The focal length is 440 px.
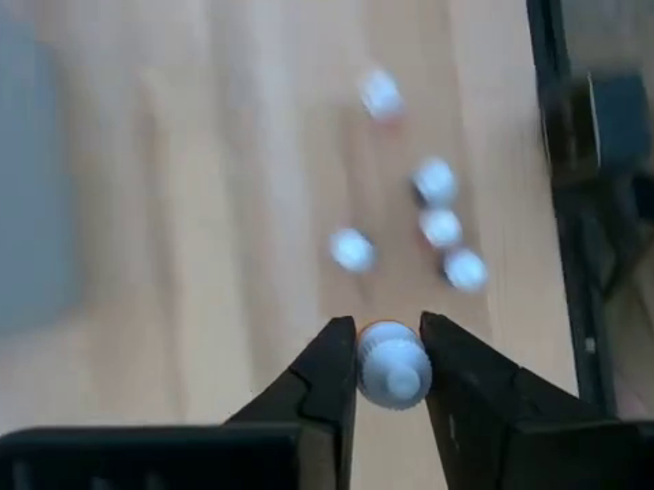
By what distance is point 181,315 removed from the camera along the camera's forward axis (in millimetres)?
256

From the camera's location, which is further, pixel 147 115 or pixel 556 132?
pixel 147 115

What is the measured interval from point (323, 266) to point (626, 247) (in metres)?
0.15

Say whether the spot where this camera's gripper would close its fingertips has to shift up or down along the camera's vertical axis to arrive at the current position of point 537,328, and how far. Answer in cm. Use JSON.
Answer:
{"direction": "down", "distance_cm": 2.7}

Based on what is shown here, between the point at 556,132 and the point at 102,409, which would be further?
the point at 102,409

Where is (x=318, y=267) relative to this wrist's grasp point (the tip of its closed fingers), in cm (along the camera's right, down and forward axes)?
(-1.9, -0.7, 14.2)

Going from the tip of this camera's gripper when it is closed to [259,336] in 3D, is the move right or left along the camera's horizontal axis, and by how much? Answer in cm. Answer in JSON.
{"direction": "left", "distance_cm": 5.2}

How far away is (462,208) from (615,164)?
0.253 ft

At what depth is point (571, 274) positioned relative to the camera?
0.791 feet

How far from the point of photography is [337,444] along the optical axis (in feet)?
0.20

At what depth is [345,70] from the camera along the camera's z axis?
0.25m

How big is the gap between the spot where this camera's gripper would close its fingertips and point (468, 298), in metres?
0.15

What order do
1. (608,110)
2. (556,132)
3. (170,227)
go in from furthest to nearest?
(170,227), (556,132), (608,110)

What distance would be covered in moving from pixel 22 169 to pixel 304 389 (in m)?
0.27

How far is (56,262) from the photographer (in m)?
0.26

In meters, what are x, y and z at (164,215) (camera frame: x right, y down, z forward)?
(-0.094, -0.017, 0.258)

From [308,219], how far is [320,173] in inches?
1.07

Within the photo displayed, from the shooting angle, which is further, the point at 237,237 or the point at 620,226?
the point at 237,237

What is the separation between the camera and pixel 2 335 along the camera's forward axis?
261mm

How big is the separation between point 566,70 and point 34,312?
33.5 cm

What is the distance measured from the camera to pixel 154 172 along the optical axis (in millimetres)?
259

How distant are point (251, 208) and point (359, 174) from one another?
64 mm

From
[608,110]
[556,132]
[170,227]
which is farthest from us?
[170,227]

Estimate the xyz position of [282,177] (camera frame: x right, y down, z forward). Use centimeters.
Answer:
(-2.5, -3.8, 25.3)

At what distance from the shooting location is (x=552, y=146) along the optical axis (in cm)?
23.3

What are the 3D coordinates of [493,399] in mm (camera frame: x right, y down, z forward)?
(25, 23, 64)

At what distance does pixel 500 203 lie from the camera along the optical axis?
244mm
